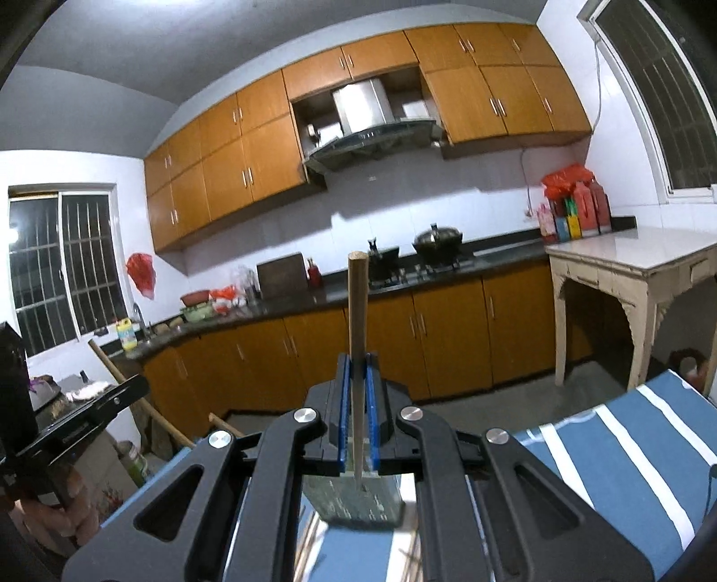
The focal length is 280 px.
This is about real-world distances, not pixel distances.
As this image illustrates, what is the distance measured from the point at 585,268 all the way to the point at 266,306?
1901mm

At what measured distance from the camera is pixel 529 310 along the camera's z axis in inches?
51.40

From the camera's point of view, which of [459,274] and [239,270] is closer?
[459,274]

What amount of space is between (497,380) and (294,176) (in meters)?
1.77

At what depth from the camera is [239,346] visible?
1.72 meters

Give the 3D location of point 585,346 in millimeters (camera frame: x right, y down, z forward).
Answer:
(1409, 345, 1259)

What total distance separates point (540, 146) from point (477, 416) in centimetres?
191.9

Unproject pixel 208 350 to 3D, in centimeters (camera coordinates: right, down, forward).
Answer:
(-110.9, 44.5, 180.1)

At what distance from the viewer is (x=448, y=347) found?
1443mm

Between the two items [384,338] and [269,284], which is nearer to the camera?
[384,338]

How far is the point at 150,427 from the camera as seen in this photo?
4.218ft

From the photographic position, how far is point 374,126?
1.38m

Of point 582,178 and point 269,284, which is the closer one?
point 582,178

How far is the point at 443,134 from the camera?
4.920 feet

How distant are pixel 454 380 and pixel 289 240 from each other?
1571 mm

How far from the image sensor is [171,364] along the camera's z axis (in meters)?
1.49

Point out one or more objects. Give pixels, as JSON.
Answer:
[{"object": "tablecloth", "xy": [627, 452]}]

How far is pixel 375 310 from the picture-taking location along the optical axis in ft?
4.88
